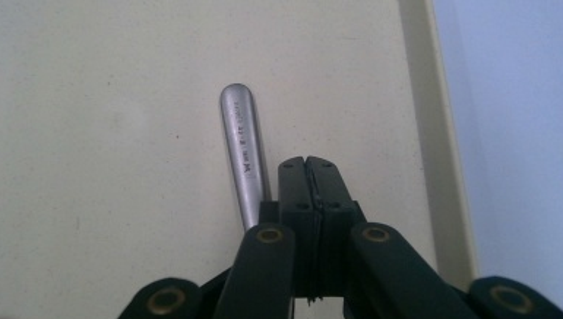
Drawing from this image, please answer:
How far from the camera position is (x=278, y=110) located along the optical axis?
0.139 metres

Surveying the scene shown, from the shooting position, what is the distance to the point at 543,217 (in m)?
0.133

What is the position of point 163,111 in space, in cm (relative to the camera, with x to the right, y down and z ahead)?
(-5.2, -2.1, 13.8)

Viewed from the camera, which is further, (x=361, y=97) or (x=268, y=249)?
(x=361, y=97)

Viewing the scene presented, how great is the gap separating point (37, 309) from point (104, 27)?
123mm

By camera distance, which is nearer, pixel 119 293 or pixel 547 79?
pixel 119 293

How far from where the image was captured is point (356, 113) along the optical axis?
0.139 meters

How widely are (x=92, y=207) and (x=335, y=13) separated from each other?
13.7cm

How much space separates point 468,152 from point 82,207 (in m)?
0.165

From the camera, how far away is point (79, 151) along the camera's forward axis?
0.436 ft

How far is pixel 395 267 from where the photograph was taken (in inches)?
2.41

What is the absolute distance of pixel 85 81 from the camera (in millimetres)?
140

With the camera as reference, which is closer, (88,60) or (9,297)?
(9,297)

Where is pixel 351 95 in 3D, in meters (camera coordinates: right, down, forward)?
(0.031, -0.028, 0.141)

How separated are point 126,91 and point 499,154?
0.166 m

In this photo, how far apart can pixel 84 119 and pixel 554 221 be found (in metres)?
0.204

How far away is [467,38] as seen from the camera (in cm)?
15.1

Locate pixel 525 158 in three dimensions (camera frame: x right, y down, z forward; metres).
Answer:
(0.106, 0.000, 0.138)

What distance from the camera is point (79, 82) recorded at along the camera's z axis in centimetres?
14.0

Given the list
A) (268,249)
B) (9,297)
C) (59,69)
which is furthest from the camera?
(59,69)

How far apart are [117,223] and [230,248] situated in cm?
4.7

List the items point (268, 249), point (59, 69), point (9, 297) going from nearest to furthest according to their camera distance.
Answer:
1. point (268, 249)
2. point (9, 297)
3. point (59, 69)

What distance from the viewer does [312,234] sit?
77 mm
